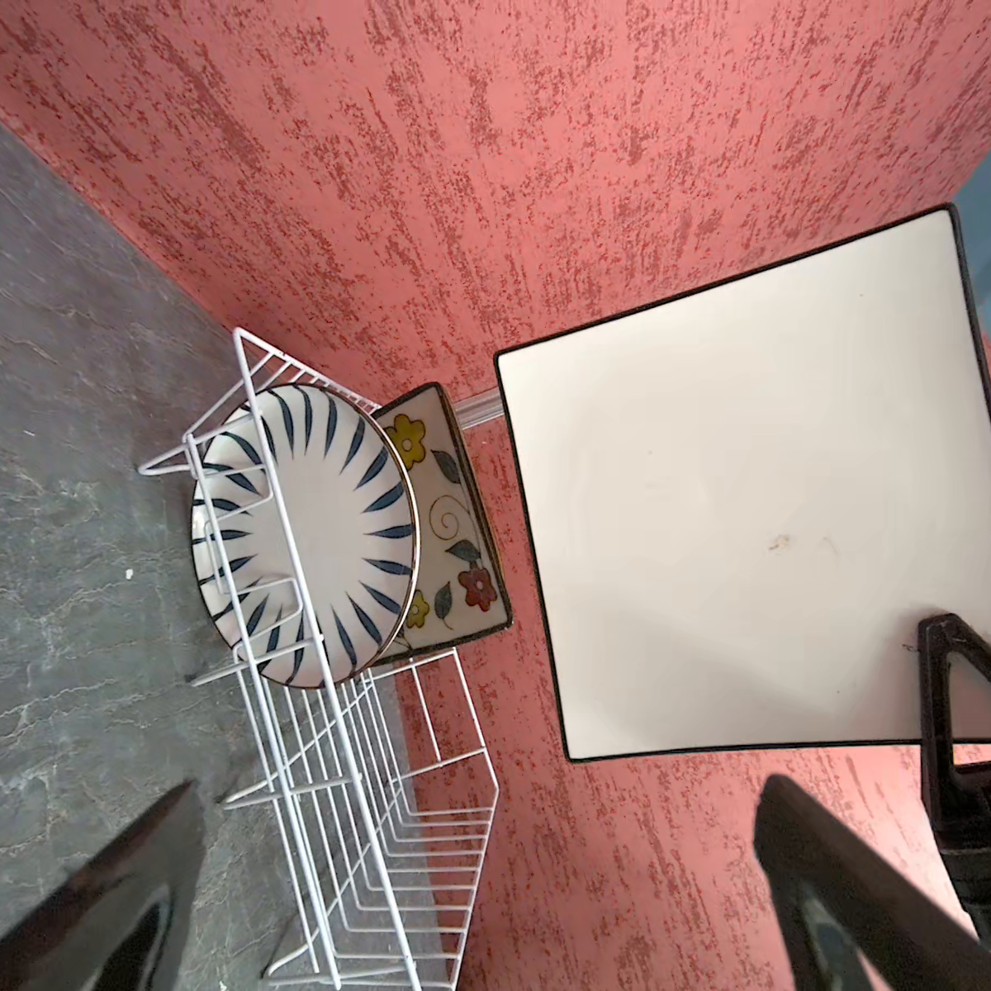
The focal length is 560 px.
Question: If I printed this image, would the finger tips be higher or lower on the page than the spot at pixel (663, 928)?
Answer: higher

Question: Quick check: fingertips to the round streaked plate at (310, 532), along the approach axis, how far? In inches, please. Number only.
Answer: 11.2

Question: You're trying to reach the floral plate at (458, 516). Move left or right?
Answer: left

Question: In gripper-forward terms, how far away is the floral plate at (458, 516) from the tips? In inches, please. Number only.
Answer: 14.5

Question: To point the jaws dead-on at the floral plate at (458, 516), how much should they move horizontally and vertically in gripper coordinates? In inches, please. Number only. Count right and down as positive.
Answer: [-0.5, 5.9]

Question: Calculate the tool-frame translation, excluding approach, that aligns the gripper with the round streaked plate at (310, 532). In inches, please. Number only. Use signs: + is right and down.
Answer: [-4.6, 4.5]

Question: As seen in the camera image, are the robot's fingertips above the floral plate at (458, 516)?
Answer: no

